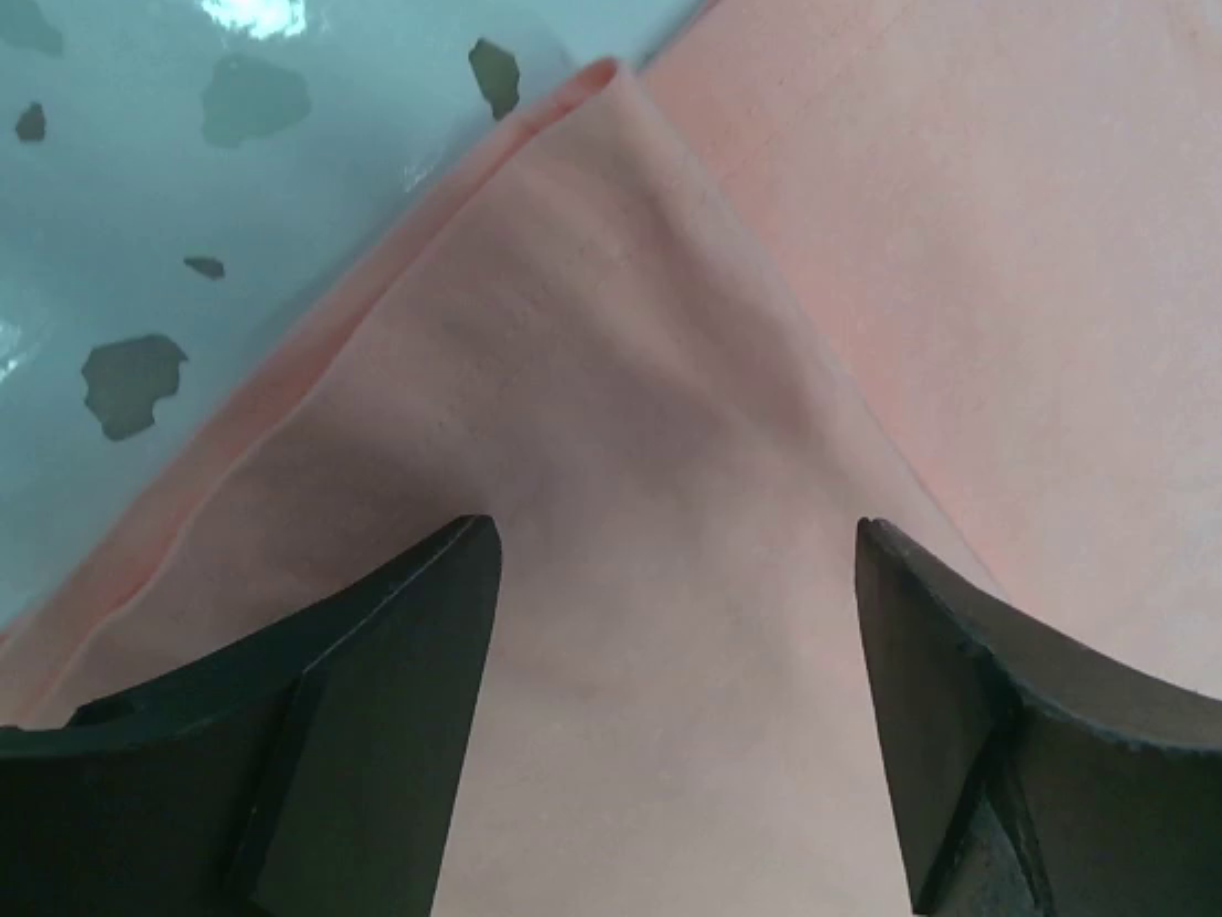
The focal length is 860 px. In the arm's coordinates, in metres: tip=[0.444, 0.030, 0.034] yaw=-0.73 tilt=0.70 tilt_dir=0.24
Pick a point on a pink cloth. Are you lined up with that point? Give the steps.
Pink cloth: at (1033, 116)
Where the gripper would land, going straight down: (625, 487)
Gap right in the picture ~ 0.097 m
Gap up in the picture ~ 0.072 m
Picture right, in the arm's axes = (cos(yaw), sin(yaw)) = (cos(-0.73), sin(-0.73)) = (0.745, -0.667)
Picture up, in the arm's axes = (-sin(yaw), cos(yaw)) = (0.667, 0.745)
Move = gap right * picture right + gap up * picture up = 0.097 * (0.745, -0.667) + 0.072 * (0.667, 0.745) = (0.120, -0.011) m
Target = tip + move = (0.444, 0.030) + (0.120, -0.011) = (0.564, 0.019) m
Length of the move = sqrt(0.120**2 + (-0.011)**2) = 0.121 m
Lined up (within 0.02 m)? 0.121 >= 0.02, so no
